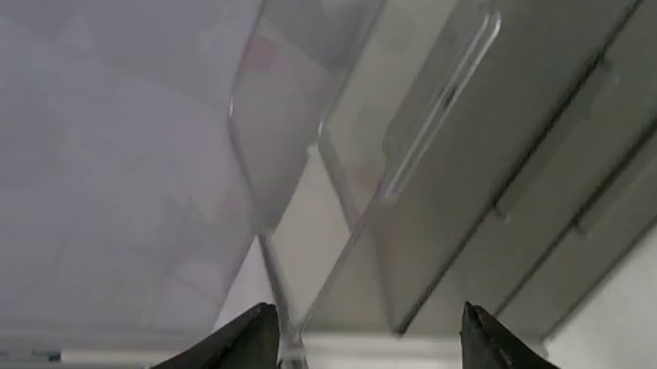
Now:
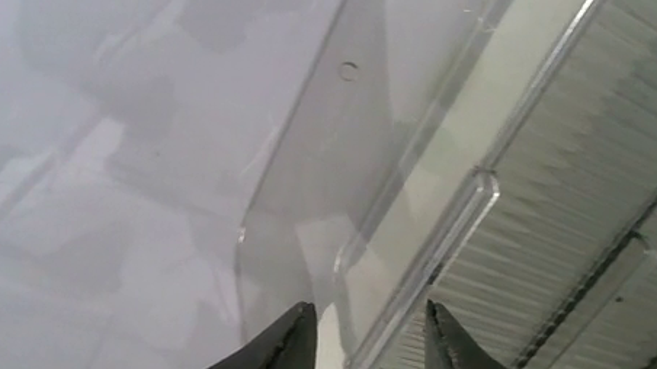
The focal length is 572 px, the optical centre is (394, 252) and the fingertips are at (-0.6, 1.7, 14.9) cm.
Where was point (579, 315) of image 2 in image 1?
[556, 134]
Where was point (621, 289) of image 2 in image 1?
[588, 109]
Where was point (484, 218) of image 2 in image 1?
[489, 47]
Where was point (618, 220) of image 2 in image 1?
[588, 48]
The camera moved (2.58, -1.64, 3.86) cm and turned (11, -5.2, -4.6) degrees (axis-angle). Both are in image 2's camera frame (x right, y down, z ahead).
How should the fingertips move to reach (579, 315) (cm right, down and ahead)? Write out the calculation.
Same point in image 1: (556, 134)
Lens distortion: small
Without the rotation = (556, 134) rotated by (-11, 5.2, 4.6) degrees = (615, 259)
Shift in y = 259 − 315 = -56 px
Pixels from centre = 259 − 252 = 7 px
Depth = (focal length × move down − pixels from centre × move ahead) ÷ shift = (572 × (-1.64) − 7 × 3.86) ÷ (-56) = (-938.08 − 27.02) ÷ (-56) = -965.1 ÷ (-56) = 17.2 cm
Right of the camera = (x − centre x) × depth ÷ focal length = (579 − 394) × 17.2 ÷ 572 = 5.6 cm
Down from the camera = (y − centre y) × depth ÷ focal length = (315 − 252) × 17.2 ÷ 572 = 1.9 cm
Offset = (right, down, depth) − fingertips = (5.6, 1.9, 17.2) − (-0.6, 1.7, 14.9) = (6.2, 0.2, 2.3) cm
Is that point where the fingertips would close? no
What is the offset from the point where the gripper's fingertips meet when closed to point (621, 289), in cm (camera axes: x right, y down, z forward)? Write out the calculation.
Same point in image 1: (588, 109)
Lens distortion: small
Without the rotation = (588, 109) rotated by (-11, 5.2, 4.6) degrees = (649, 237)
Shift in y = 237 − 289 = -52 px
Pixels from centre = 237 − 252 = -15 px
Depth = (focal length × move down − pixels from centre × move ahead) ÷ shift = (572 × (-1.64) − (-15) × 3.86) ÷ (-52) = (-938.08 − (-57.9)) ÷ (-52) = -880.18 ÷ (-52) = 16.9 cm
Right of the camera = (x − centre x) × depth ÷ focal length = (621 − 394) × 16.9 ÷ 572 = 6.7 cm
Down from the camera = (y − centre y) × depth ÷ focal length = (289 − 252) × 16.9 ÷ 572 = 1.1 cm
Offset = (right, down, depth) − fingertips = (6.7, 1.1, 16.9) − (-0.6, 1.7, 14.9) = (7.3, -0.6, 2.0) cm
Is that point where the fingertips would close? no
